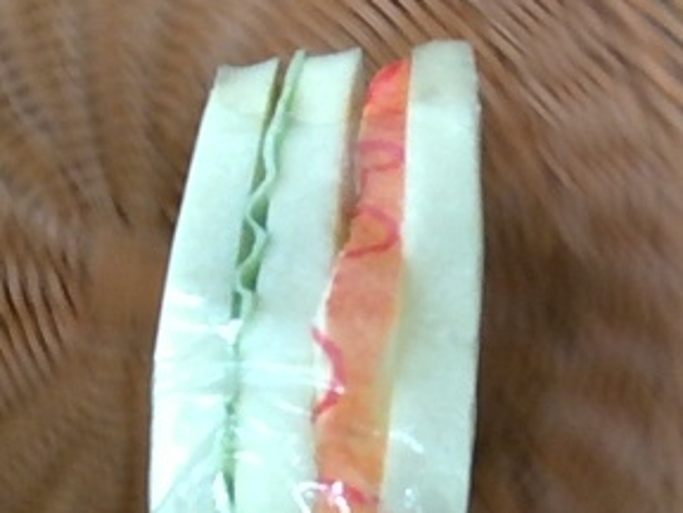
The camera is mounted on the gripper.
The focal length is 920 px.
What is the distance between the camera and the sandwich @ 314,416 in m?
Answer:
0.127
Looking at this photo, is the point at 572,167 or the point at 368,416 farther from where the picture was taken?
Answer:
point at 572,167
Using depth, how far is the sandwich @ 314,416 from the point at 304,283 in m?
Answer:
0.020
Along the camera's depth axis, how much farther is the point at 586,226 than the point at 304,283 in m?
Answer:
0.086
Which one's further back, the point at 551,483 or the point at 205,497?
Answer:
point at 551,483
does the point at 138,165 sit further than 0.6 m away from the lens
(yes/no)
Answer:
No.
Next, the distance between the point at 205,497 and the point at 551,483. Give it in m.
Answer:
0.132
